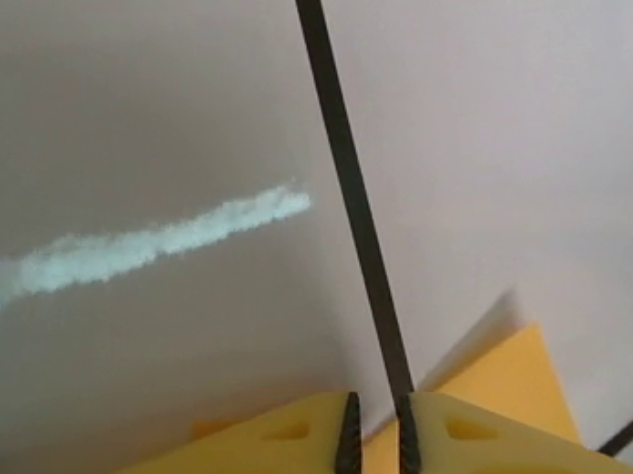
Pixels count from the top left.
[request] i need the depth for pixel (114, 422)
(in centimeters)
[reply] Approx. 8.4 centimeters.
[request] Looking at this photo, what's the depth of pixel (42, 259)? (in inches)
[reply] Approx. 3.1 inches.
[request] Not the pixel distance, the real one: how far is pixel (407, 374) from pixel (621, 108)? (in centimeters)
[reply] Approx. 6.7 centimeters.
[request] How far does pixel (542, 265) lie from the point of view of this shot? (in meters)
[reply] Approx. 0.121 meters.
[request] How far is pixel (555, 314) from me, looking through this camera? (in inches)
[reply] Approx. 4.8 inches.
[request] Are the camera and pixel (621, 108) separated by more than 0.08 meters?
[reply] Yes.
